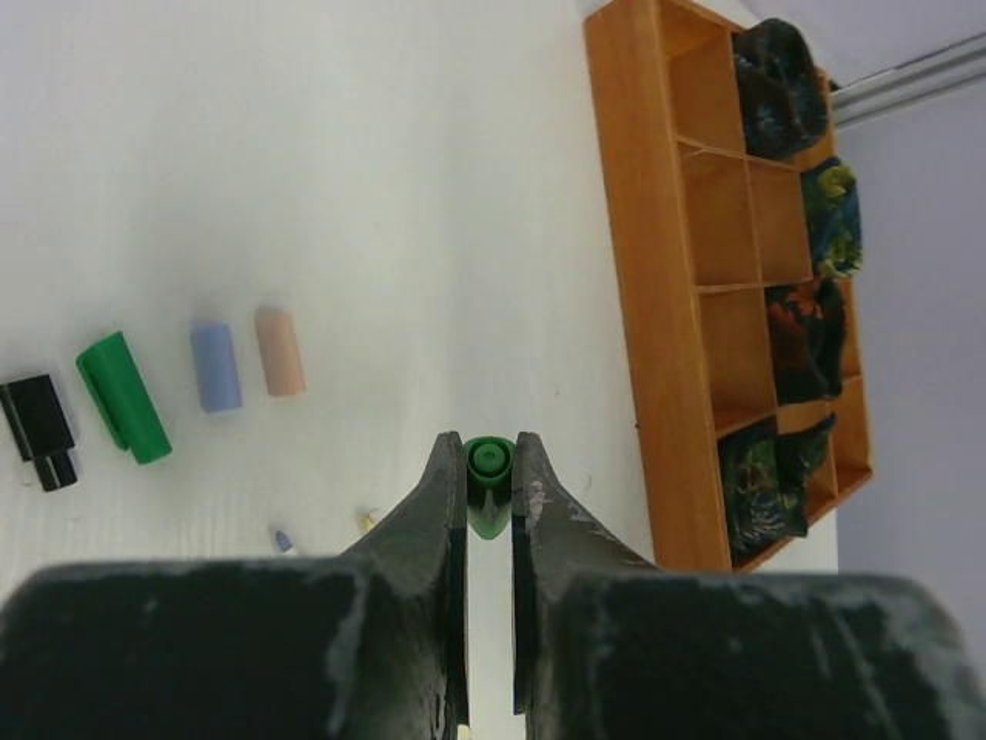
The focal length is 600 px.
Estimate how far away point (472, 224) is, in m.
0.29
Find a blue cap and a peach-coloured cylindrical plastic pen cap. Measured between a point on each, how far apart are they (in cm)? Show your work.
Blue cap: pixel (217, 373), depth ≈ 20.5 cm
Peach-coloured cylindrical plastic pen cap: pixel (275, 327), depth ≈ 22.0 cm
Difference in the image plane ≈ 2.2 cm
Depth difference = 22.0 − 20.5 = 1.5 cm
Distance = √(difference in the image plane² + depth difference²) = √(2.2² + 1.5²) = 2.7 cm
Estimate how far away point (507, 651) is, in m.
0.29
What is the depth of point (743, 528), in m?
0.36
